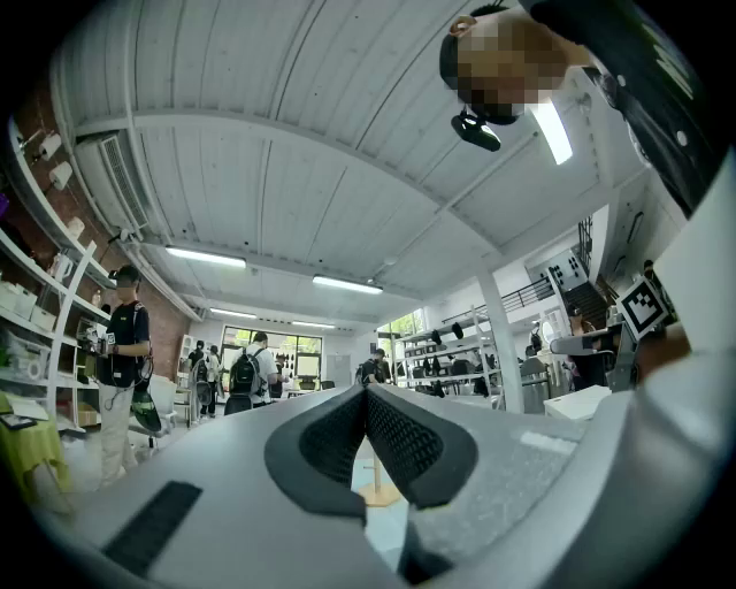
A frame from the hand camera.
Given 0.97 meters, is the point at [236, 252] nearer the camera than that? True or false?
False

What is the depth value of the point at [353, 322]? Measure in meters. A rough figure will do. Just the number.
5.39

